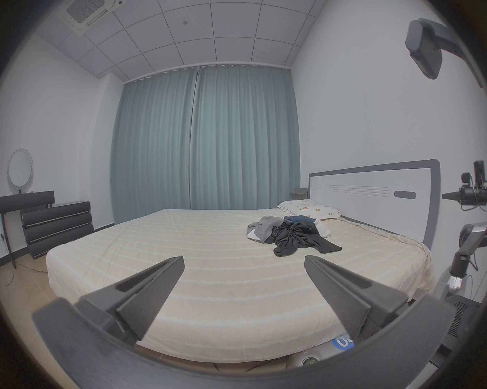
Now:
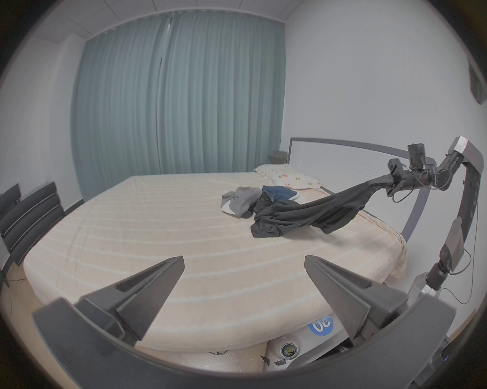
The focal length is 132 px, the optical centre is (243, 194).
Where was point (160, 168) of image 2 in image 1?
[190, 205]
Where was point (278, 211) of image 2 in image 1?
[298, 234]
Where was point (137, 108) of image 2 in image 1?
[173, 151]
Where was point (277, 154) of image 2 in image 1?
[297, 191]
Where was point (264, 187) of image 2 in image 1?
[285, 217]
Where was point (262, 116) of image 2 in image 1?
[281, 157]
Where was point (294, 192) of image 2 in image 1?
[313, 219]
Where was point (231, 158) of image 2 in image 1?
[255, 198]
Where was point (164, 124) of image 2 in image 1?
[196, 166]
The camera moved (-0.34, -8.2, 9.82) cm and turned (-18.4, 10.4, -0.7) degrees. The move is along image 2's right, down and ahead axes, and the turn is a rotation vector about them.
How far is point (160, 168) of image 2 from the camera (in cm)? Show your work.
Same point in image 1: (190, 205)
Lens distortion: too large to triangulate
Depth by eye ≈ 156.2 cm
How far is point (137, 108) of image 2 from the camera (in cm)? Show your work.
Same point in image 1: (173, 151)
Lens distortion: too large to triangulate
Depth by eye ≈ 119.6 cm
